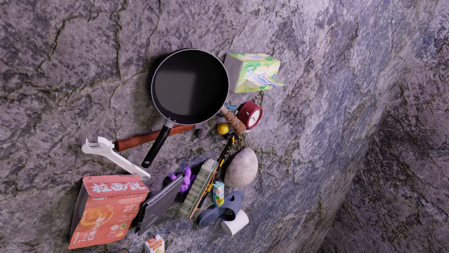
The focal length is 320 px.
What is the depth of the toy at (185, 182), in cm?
107.5
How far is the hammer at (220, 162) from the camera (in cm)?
121.0
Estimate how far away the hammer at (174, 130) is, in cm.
92.5
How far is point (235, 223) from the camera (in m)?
1.438
